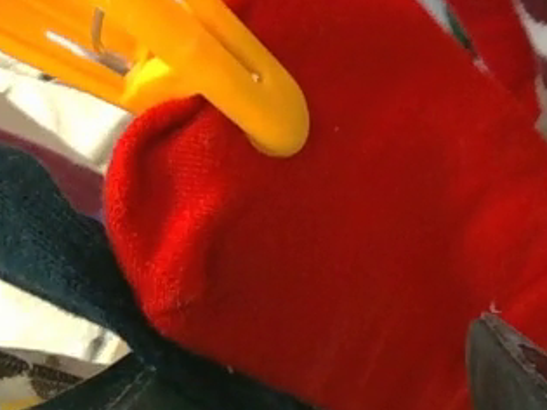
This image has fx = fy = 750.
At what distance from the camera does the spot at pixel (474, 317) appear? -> Maybe 150 mm.
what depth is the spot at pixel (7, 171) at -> Maybe 117 mm.
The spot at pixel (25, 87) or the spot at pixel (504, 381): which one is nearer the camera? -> That would be the spot at pixel (504, 381).
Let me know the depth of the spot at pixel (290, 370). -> I'd say 128 mm.
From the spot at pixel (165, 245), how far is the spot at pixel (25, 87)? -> ~834 mm
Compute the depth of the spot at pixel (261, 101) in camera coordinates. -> It's about 111 mm away.
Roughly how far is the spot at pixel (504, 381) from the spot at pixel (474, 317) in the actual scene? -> I get 38 mm.
